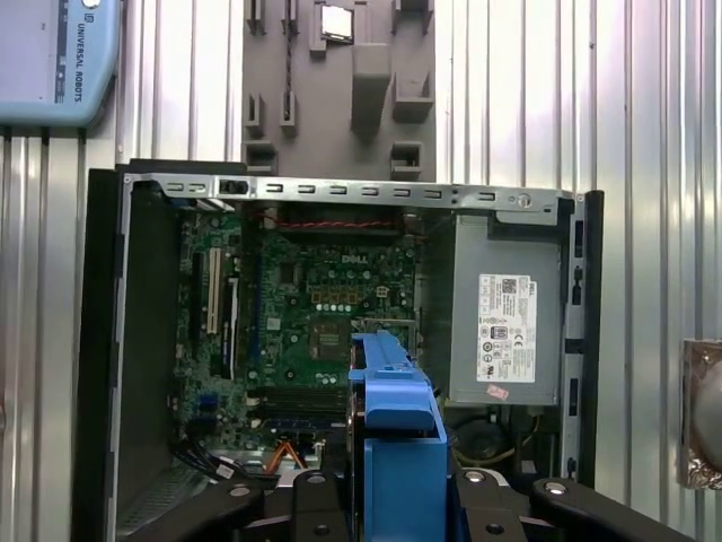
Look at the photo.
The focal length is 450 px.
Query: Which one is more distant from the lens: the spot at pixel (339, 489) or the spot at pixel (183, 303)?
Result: spot at pixel (183, 303)
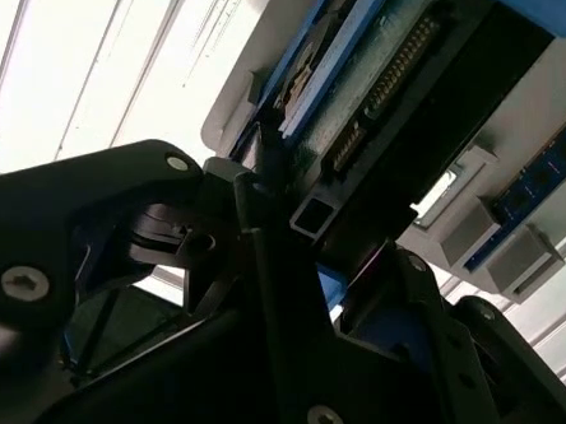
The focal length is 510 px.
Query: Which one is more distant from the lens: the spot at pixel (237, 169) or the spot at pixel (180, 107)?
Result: spot at pixel (180, 107)
